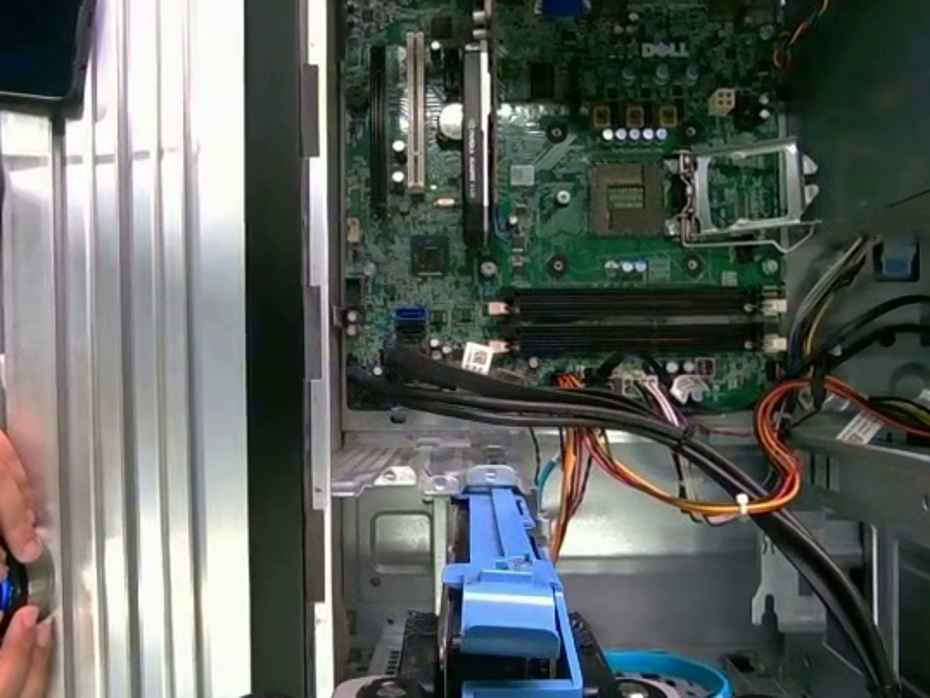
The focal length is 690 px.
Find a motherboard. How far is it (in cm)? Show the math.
Location: (515, 128)
Endpoints: (556, 373), (566, 5)
Span in pixels = sqrt((566 - 556)^2 + (373 - 5)^2) = 368 px
Actual span ≈ 20.6 cm
Depth = focal length * actual span / span in pixels = 690 * 20.6 / 368 = 38.6 cm
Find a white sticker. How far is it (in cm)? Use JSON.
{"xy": [477, 353], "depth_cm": 31.4}
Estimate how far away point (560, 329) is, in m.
0.377
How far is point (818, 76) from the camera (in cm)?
34.9
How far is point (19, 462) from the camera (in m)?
0.399
